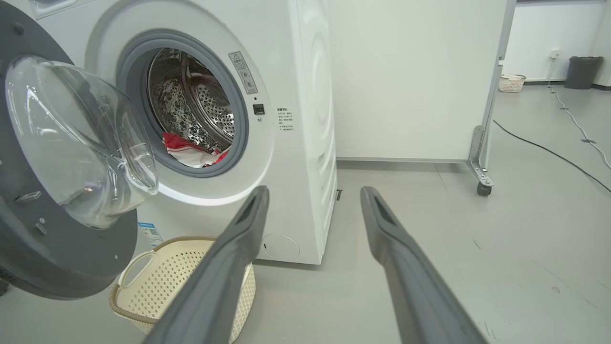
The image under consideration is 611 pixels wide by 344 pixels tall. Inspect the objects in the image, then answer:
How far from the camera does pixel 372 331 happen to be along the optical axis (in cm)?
47.1

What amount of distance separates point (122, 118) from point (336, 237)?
595 millimetres

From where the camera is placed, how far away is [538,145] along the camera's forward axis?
109.5 cm

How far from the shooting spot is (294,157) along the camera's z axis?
46.5 centimetres

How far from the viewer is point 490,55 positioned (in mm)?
739

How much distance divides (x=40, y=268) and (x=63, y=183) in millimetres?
103

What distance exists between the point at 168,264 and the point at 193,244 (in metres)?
0.079

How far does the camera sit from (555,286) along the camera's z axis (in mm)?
494

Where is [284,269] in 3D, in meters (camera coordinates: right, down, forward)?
(-0.050, 0.263, 0.630)

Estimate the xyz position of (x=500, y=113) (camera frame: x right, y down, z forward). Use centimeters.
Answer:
(131.2, -37.5, 153.3)

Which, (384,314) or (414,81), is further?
(414,81)

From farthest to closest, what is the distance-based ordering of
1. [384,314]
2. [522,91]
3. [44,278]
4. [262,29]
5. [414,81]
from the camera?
[522,91] > [414,81] > [384,314] > [262,29] > [44,278]

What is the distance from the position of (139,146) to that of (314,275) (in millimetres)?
485

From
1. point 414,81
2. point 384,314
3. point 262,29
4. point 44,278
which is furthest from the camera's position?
point 414,81

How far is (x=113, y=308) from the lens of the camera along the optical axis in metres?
0.412

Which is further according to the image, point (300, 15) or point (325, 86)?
point (325, 86)

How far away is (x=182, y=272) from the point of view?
61.3cm

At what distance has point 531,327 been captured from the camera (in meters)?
0.432

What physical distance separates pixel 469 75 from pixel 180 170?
938 mm

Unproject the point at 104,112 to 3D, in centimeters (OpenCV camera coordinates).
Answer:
(-30.8, -9.0, 36.0)

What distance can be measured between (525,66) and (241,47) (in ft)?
9.379

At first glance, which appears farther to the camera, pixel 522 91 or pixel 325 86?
pixel 522 91

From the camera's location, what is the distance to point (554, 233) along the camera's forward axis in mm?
627
